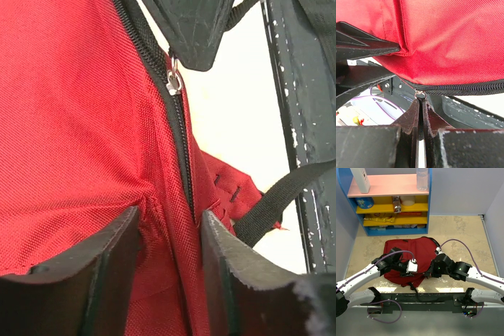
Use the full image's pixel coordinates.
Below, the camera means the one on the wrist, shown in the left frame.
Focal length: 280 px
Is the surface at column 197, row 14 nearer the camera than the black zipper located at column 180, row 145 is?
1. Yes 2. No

1

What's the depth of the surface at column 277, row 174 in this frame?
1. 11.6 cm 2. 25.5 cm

2

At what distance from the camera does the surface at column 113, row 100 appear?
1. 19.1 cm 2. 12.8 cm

1

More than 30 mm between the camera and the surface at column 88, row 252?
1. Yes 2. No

1

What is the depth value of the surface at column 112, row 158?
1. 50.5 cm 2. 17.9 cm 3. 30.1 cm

2

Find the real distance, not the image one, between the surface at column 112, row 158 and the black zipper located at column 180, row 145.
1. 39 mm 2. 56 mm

2

